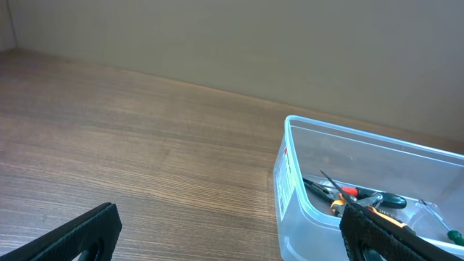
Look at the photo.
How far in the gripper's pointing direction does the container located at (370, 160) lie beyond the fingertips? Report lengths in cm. For the fingertips to be even with the container, the arm must advance 23.2 cm.
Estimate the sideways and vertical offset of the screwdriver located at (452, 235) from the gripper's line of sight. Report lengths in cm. The lateral and vertical move bringing the gripper in line with the screwdriver located at (452, 235) is 31.5 cm right and 20.9 cm down.
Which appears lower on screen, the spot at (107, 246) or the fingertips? In the picture, the spot at (107, 246) appears lower than the fingertips.
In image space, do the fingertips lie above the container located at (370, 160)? No.
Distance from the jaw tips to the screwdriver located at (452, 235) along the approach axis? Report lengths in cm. Only counting the approach direction, the screwdriver located at (452, 235) is forward of the fingertip plane by 16.4 cm.
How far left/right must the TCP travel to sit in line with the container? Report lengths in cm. The lateral move that lines the hand up with the container is 21.2 cm right.
